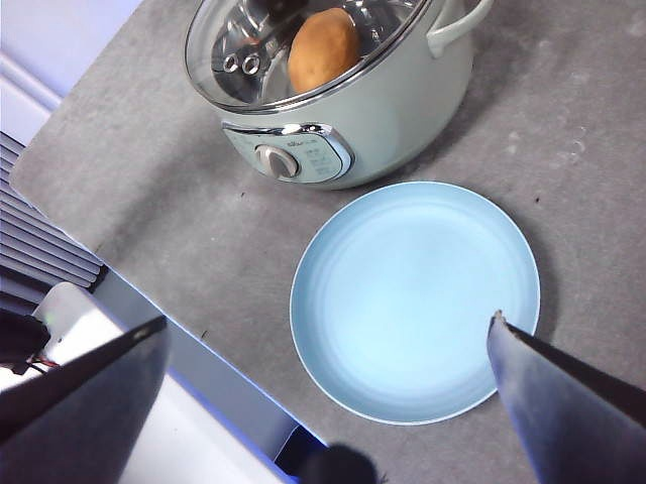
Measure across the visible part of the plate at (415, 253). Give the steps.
Actual size ≈ 20.0 cm
Edge pixels: (342, 407), (482, 197)
Size in the image = √((482 - 342)² + (407 - 197)²) = 252 px
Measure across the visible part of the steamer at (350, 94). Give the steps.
Actual size ≈ 22.6 cm
Edge pixels: (201, 94), (463, 94)
Size in the image = 463 - 201 = 262 px
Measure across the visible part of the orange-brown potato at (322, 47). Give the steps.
Actual size ≈ 6.8 cm
Edge pixels: (288, 60), (357, 35)
Size in the image = √((357 - 288)² + (60 - 35)²) = 73 px
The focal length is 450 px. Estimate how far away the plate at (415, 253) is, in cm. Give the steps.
Distance = focal length × actual size / size in the image = 450 × 20.0 / 252 = 35.7 cm
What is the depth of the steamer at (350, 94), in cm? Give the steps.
Distance = focal length × actual size / size in the image = 450 × 22.6 / 262 = 38.8 cm
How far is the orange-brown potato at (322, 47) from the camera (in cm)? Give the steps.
Distance = focal length × actual size / size in the image = 450 × 6.8 / 73 = 41.9 cm
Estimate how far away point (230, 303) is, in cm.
45.6
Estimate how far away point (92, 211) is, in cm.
61.0
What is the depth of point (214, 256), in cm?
49.1
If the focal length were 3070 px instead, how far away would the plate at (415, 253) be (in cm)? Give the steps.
Distance = focal length × actual size / size in the image = 3070 × 20.0 / 252 = 243.7 cm
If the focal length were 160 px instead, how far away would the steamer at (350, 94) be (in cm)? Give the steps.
Distance = focal length × actual size / size in the image = 160 × 22.6 / 262 = 13.8 cm
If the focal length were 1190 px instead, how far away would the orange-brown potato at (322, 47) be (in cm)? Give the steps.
Distance = focal length × actual size / size in the image = 1190 × 6.8 / 73 = 110.8 cm
